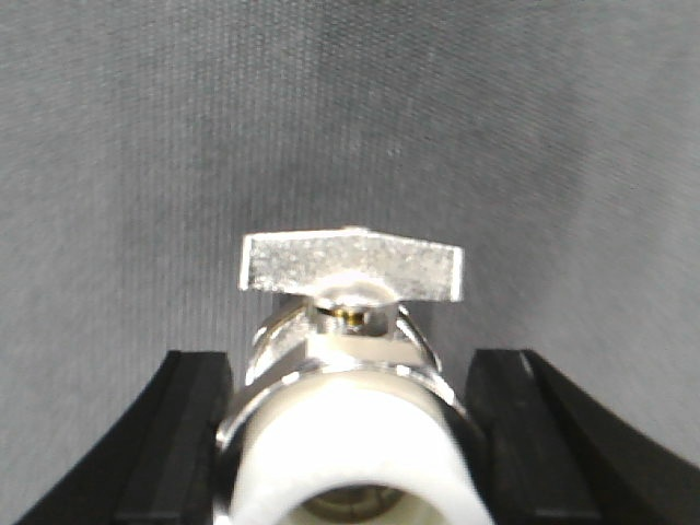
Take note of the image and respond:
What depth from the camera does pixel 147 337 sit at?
0.594 feet

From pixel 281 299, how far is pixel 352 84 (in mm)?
70

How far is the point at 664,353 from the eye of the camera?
0.179 metres

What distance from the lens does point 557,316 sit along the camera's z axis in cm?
17.7

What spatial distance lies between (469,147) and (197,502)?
0.127 m

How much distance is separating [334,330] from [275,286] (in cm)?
1.5

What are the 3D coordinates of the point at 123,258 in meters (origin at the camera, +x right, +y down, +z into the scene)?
(-0.073, 0.004, 0.176)

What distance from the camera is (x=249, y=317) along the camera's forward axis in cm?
17.9

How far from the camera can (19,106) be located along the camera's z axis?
16.8 centimetres

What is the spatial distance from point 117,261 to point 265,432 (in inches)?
4.46

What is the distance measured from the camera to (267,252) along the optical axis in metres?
0.109

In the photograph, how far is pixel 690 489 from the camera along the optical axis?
2.69 inches

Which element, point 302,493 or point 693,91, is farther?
point 693,91

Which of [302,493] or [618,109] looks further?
[618,109]

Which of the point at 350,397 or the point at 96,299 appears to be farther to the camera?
the point at 96,299

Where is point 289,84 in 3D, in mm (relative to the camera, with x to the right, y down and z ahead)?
(-18, -49, 166)

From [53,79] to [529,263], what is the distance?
158 mm

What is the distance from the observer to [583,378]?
0.593 feet

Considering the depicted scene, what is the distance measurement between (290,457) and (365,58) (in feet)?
0.401

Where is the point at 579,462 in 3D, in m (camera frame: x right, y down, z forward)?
(0.034, 0.032, 0.081)

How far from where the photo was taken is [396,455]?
80 mm
